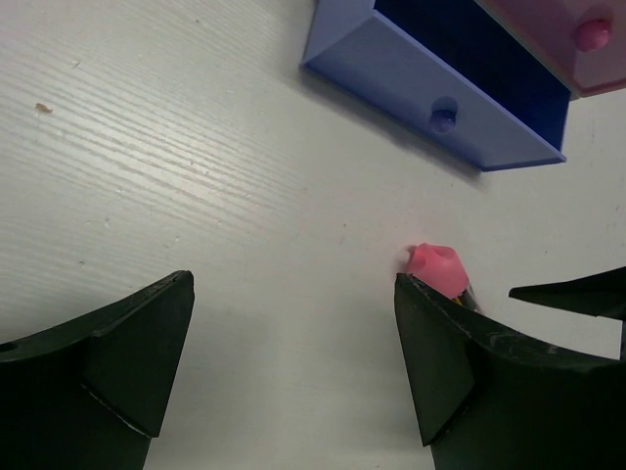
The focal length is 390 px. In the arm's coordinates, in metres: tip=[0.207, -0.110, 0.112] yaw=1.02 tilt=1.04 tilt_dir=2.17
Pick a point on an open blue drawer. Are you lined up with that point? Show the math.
Open blue drawer: at (430, 83)
Spot straight below the gripper: (202, 268)
Error right in the image ≈ 0.132 m
Error up in the image ≈ 0.122 m
Image right, in the arm's axes = (cos(yaw), sin(yaw)) = (cos(1.02), sin(1.02)) = (0.523, 0.852)
Image up, in the arm's axes = (-sin(yaw), cos(yaw)) = (-0.852, 0.523)
Move = error right * image right + error up * image up = 0.132 * (0.523, 0.852) + 0.122 * (-0.852, 0.523) = (-0.035, 0.176) m
Target = tip + move = (0.207, -0.110) + (-0.035, 0.176) = (0.172, 0.066) m
Distance to move = sqrt((-0.035)^2 + 0.176^2) = 0.179 m
Lined up (within 0.02 m)? 0.179 >= 0.02, so no
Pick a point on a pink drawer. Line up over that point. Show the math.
Pink drawer: at (553, 39)
Spot straight below the gripper: (202, 268)
Error right in the image ≈ 0.214 m
Error up in the image ≈ 0.160 m
Image right, in the arm's axes = (cos(yaw), sin(yaw)) = (cos(1.02), sin(1.02)) = (0.523, 0.852)
Image up, in the arm's axes = (-sin(yaw), cos(yaw)) = (-0.852, 0.523)
Move = error right * image right + error up * image up = 0.214 * (0.523, 0.852) + 0.160 * (-0.852, 0.523) = (-0.024, 0.266) m
Target = tip + move = (0.207, -0.110) + (-0.024, 0.266) = (0.183, 0.156) m
Distance to move = sqrt((-0.024)^2 + 0.266^2) = 0.267 m
Already lined up (within 0.02 m)? 0.267 >= 0.02, so no
